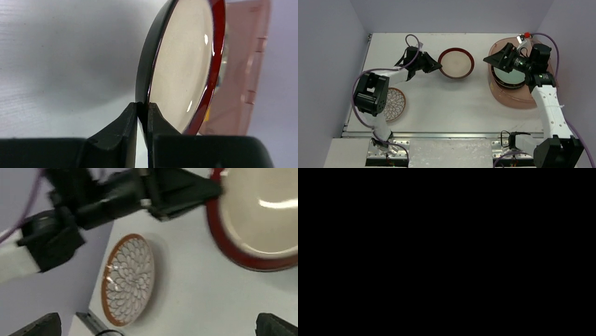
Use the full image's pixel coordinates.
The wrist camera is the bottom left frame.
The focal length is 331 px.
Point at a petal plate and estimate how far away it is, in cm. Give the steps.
Location: (128, 279)
Endpoints: (120, 326), (136, 234)
Span in the image = √((136 − 120)² + (326 − 234)²) = 93 px
Actual span ≈ 20.0 cm
Distance = focal length × actual span ÷ span in the image = 331 × 20.0 ÷ 93 = 71.2 cm
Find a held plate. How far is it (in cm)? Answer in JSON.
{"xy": [291, 174], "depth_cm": 34.7}
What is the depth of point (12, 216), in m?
0.794
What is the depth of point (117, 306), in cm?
74.6
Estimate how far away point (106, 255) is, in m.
0.878
